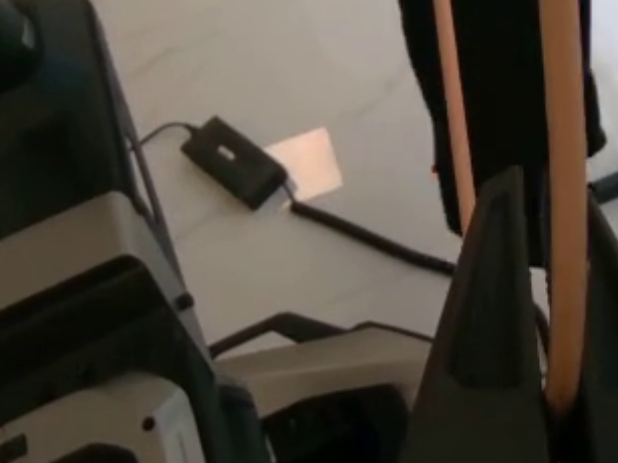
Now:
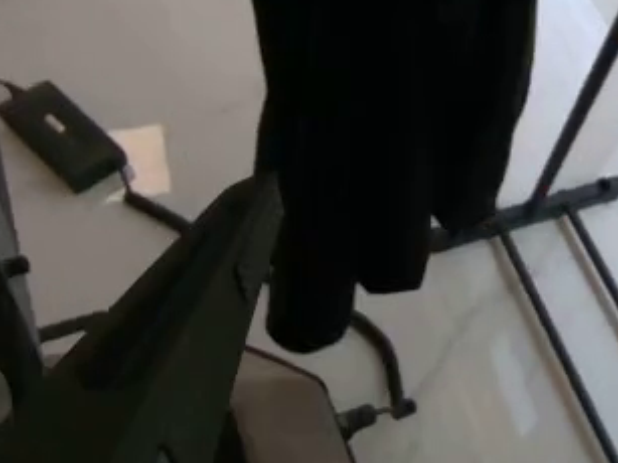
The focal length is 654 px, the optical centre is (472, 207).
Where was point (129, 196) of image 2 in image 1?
[294, 205]
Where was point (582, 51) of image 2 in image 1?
out of view
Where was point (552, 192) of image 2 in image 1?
out of view
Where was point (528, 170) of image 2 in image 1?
out of view
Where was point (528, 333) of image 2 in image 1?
out of view
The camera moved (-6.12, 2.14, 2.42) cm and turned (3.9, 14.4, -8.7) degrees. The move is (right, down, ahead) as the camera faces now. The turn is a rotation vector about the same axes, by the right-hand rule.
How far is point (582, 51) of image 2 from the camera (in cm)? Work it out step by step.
Match in image 1: out of view, so can't triangulate
Estimated depth ≈ 152.5 cm
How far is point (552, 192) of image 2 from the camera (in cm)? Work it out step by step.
Match in image 1: out of view, so can't triangulate
Estimated depth ≈ 130.6 cm
